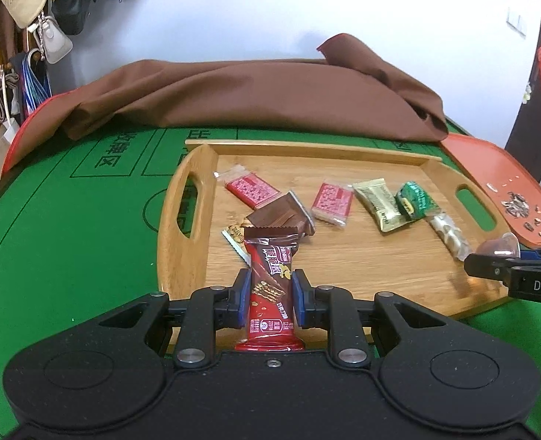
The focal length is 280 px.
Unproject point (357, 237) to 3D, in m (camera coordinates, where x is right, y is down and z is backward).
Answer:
(0.082, 0.017, -0.250)

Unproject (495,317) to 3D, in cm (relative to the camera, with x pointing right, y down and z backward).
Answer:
(22.1, 10.0, -19.1)

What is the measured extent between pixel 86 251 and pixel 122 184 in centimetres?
10.8

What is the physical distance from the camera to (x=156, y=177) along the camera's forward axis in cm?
31.2

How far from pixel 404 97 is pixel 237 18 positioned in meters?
0.59

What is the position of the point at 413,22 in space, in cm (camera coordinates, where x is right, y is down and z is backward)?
(52.9, -72.4, -72.2)

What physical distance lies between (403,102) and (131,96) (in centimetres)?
52.7

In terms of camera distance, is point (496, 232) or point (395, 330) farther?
point (496, 232)

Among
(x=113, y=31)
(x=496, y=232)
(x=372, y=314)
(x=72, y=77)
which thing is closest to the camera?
(x=372, y=314)

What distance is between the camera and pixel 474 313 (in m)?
0.18

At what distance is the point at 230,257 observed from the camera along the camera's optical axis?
22.0 cm

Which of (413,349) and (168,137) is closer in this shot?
(413,349)

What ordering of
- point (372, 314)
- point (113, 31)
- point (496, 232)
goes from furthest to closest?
point (113, 31)
point (496, 232)
point (372, 314)

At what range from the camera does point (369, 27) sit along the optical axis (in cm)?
75.1

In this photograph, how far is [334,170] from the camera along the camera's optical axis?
33.6 cm

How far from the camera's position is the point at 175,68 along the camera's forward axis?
0.39 meters

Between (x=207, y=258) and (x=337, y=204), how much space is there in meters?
0.14

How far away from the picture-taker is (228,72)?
0.40 meters

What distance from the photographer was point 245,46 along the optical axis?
2.601ft

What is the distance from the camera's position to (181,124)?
1.356ft

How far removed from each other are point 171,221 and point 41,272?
0.15 metres

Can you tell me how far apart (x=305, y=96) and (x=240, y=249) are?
32.6cm

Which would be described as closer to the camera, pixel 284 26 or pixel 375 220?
pixel 375 220
